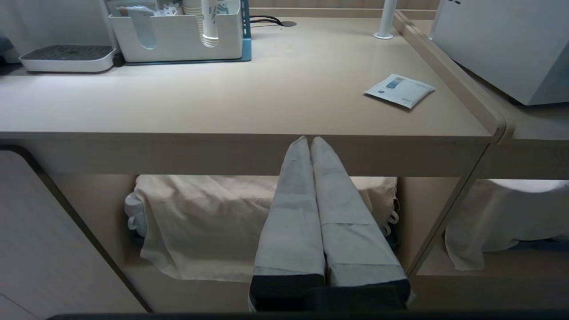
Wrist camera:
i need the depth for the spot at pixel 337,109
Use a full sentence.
The z-distance from the camera to the spot at pixel 337,109 is 527 millimeters.
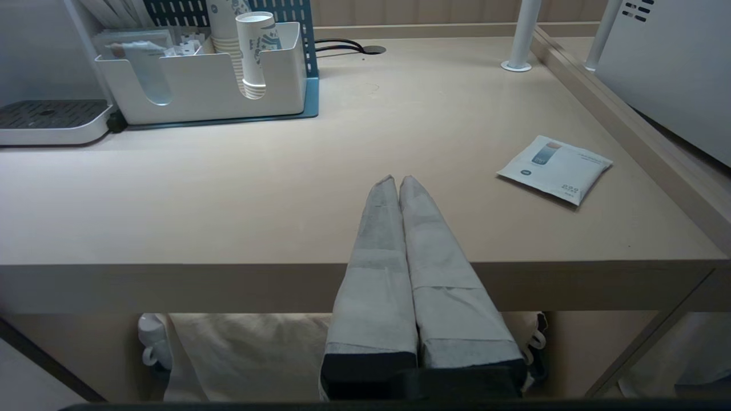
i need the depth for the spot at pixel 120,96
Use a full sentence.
The z-distance from the camera to the spot at pixel 120,96 is 539 millimeters.
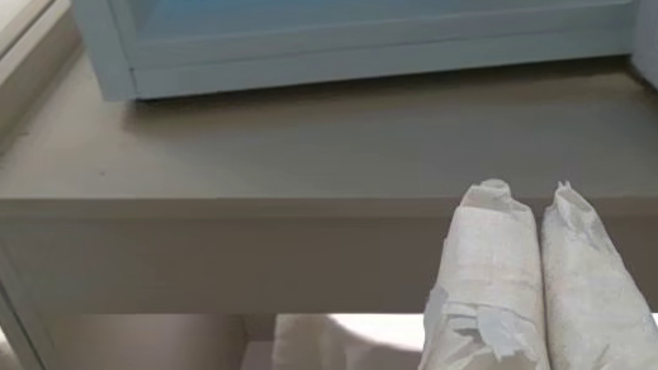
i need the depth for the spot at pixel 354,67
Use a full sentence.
The z-distance from the camera to the spot at pixel 354,67 is 550 millimeters.
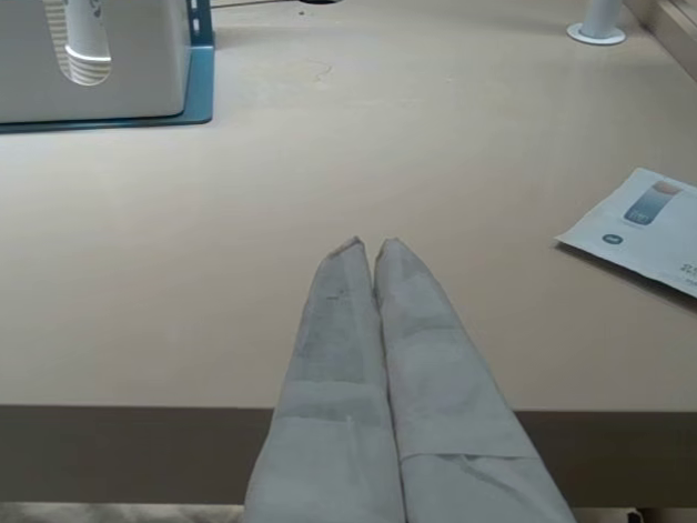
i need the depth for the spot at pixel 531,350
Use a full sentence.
The z-distance from the camera to the spot at pixel 531,350 is 393 millimeters.
